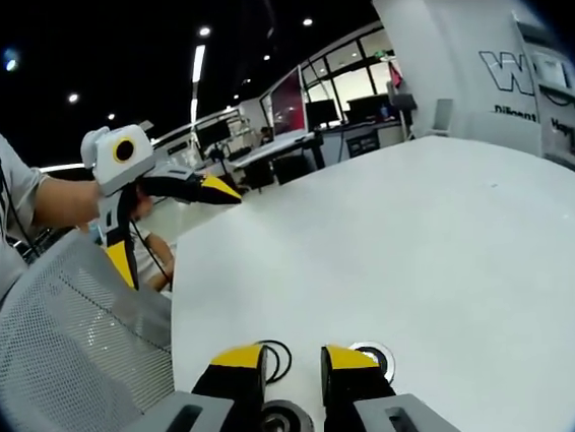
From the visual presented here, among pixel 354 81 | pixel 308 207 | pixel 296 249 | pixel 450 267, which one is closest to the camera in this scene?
pixel 450 267

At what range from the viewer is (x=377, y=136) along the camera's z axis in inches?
73.46

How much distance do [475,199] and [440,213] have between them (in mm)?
94

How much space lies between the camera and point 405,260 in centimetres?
20.6

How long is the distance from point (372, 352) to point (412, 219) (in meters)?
0.216

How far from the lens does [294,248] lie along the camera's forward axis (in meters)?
0.296

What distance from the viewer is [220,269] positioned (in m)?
0.305

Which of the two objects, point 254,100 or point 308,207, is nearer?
point 308,207

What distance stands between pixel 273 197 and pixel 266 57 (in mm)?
3796

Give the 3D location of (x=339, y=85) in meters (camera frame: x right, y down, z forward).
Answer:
(0.868, -2.270, 3.156)

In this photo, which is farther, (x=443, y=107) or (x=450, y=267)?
(x=443, y=107)

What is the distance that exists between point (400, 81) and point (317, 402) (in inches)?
100.99

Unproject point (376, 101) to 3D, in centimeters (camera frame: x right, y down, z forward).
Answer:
(109.0, -147.7, 227.5)

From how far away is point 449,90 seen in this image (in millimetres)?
1337

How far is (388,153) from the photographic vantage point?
24.41 inches

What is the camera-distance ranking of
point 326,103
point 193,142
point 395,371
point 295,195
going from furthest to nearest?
point 193,142 > point 326,103 > point 295,195 > point 395,371

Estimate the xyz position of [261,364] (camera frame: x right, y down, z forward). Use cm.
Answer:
(-1.2, 6.6, 8.0)

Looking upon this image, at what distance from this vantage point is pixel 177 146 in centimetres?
408.4

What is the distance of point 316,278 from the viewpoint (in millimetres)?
230

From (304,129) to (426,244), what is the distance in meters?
0.506

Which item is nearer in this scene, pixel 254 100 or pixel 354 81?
pixel 354 81

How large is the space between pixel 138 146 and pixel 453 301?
0.360 m

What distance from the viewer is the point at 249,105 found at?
440.1cm
